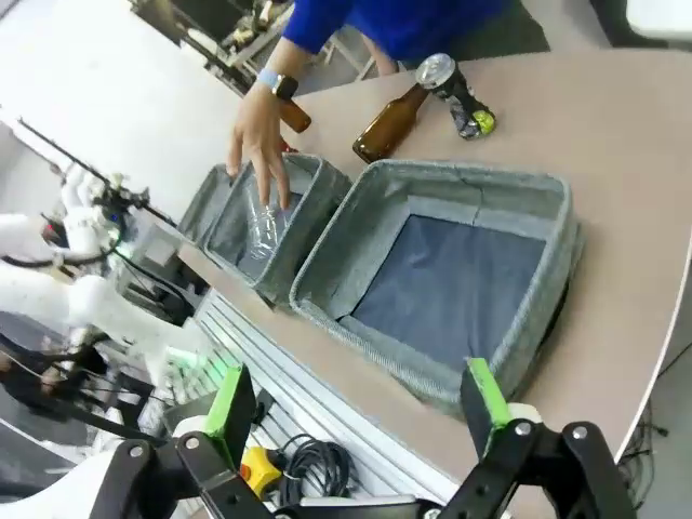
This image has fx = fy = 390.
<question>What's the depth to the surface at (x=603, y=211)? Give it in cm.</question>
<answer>Approximately 34.7 cm.</answer>
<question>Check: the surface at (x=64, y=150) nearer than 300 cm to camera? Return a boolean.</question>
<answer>True</answer>
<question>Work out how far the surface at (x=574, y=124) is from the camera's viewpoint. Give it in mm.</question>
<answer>Approximately 417 mm.</answer>
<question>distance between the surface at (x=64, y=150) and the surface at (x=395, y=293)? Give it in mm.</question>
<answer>Approximately 1819 mm.</answer>
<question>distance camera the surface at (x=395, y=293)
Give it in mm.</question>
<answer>Approximately 476 mm.</answer>
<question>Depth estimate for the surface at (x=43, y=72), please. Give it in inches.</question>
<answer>Approximately 52.9 in.</answer>
